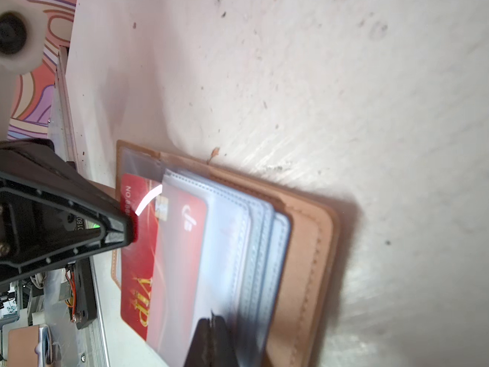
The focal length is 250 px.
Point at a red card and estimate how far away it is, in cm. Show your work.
Location: (139, 274)
Edges: (128, 324), (140, 177)
Span in pixels = sqrt((140 - 128)^2 + (324 - 177)^2) = 147 px
Physical span ≈ 8.5 cm
Depth = focal length * physical span / span in pixels = 250 * 8.5 / 147 = 14.5 cm
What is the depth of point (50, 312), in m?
0.556
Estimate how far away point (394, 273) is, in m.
0.061
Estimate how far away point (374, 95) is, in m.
0.062
